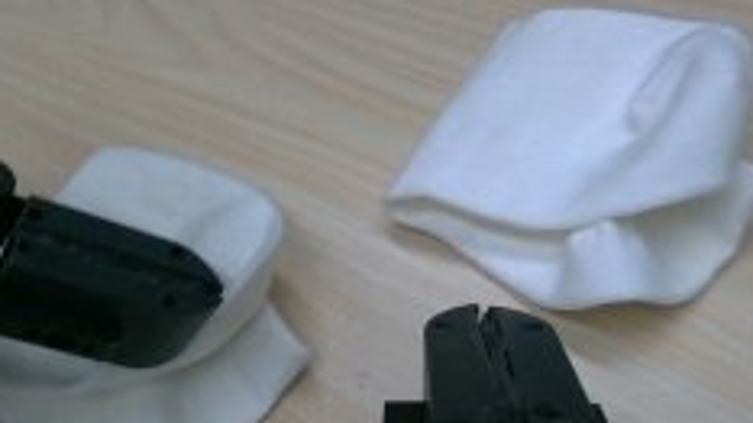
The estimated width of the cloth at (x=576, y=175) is 9cm.
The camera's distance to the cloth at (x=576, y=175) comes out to 18cm.
